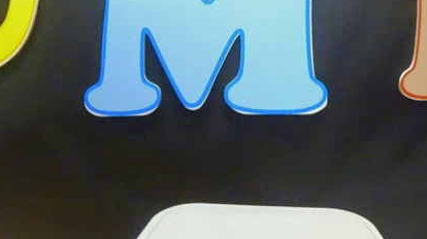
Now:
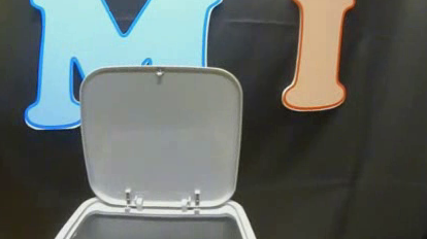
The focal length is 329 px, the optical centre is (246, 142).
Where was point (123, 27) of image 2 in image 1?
out of view
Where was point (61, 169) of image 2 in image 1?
[128, 161]
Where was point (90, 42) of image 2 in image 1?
[165, 10]
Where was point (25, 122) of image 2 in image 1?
[85, 107]
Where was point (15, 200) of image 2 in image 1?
[73, 197]
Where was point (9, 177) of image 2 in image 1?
[66, 171]
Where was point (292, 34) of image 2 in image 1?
[409, 8]
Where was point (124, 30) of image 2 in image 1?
out of view
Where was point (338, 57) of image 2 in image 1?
out of view
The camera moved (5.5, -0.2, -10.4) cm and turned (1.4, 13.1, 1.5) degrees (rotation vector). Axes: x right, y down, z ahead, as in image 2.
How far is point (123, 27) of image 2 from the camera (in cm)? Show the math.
In image 1: out of view, so can't triangulate
Estimated depth ≈ 49.6 cm
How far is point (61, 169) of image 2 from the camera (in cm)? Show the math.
In image 1: (128, 161)
Lens distortion: too large to triangulate
Estimated depth ≈ 52.8 cm
